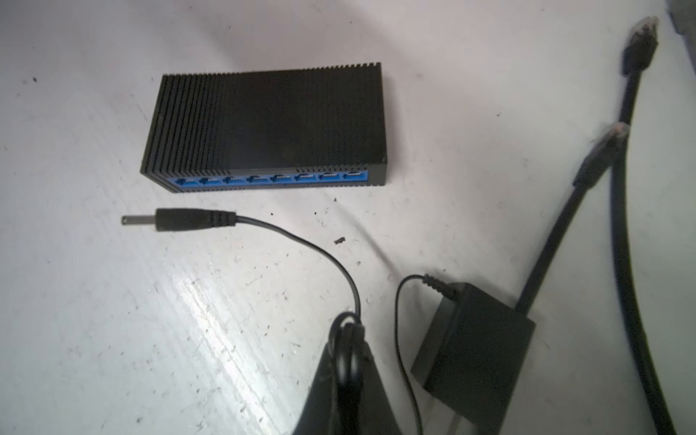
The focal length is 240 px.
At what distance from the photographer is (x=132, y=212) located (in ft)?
0.526

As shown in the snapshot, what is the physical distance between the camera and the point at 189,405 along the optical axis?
12.9cm

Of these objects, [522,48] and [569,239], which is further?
[522,48]

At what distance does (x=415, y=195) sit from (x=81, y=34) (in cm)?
30.4

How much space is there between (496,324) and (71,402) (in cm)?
22.2

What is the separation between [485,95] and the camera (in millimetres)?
173

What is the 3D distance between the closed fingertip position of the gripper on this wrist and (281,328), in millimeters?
56

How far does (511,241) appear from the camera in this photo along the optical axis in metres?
0.145

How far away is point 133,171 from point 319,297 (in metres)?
0.153

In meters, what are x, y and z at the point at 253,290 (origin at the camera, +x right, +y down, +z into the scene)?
(-0.055, 0.042, 0.143)

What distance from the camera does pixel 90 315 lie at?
0.143 metres

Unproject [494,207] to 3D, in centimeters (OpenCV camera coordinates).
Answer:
(9.1, -0.3, 15.1)

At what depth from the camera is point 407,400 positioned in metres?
0.125

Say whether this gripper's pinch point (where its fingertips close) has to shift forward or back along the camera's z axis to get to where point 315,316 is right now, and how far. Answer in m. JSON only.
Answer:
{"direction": "forward", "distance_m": 0.044}

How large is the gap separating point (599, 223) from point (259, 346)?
0.684ft

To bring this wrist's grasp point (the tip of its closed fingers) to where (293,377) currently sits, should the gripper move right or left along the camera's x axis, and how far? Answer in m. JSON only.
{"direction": "left", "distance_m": 0.027}

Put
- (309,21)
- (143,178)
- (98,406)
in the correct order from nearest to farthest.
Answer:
(98,406), (143,178), (309,21)

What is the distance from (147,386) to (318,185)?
0.140 m

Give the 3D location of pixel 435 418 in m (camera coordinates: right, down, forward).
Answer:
(0.045, 0.096, 0.123)

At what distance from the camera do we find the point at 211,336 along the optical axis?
13.7cm

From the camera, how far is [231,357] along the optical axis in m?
0.134

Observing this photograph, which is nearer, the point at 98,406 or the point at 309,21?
the point at 98,406

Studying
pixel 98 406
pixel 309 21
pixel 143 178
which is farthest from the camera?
pixel 309 21

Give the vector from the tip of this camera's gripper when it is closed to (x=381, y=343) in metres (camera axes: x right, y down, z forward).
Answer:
(0.020, 0.016, 0.038)

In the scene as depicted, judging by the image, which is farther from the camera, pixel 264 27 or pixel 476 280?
pixel 264 27

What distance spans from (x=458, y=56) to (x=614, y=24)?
12.2 cm

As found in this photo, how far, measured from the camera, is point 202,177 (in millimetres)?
142
